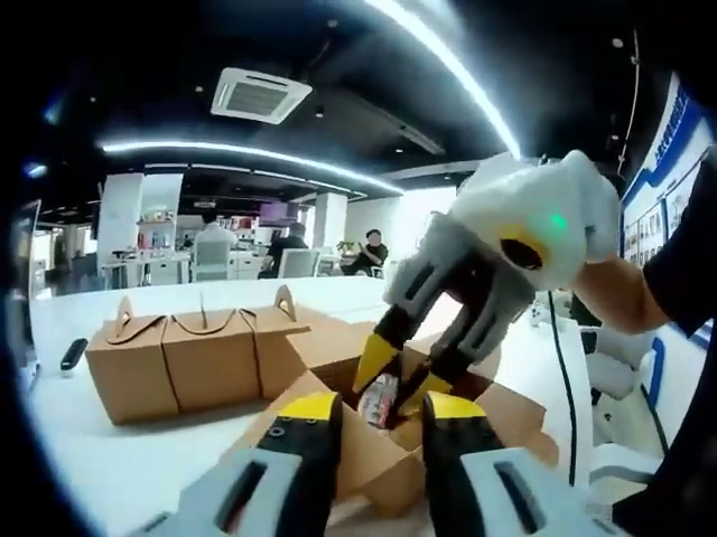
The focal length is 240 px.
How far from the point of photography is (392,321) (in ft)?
0.479

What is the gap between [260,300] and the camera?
63.9cm

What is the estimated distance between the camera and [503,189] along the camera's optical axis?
8.3cm

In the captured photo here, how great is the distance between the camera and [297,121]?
7.856ft

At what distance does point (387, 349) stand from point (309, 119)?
128.75 inches

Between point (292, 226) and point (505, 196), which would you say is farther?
point (292, 226)

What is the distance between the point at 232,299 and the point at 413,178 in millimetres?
4654

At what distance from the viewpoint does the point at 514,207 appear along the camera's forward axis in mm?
81

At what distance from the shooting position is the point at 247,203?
16.405ft

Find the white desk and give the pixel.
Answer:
[101, 459]

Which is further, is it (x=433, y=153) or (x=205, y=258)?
(x=433, y=153)

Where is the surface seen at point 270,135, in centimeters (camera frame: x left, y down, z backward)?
(155.0, -223.7, -266.2)

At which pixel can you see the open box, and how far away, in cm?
(369, 431), 9.9 cm

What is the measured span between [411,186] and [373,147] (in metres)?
1.662

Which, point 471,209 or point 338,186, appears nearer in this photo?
point 471,209

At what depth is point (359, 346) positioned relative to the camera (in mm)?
195

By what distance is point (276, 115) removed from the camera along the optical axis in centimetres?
195.5

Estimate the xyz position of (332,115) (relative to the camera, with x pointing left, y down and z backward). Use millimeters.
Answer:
(558, -2174, -2343)

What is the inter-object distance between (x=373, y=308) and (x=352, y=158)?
3.962 m
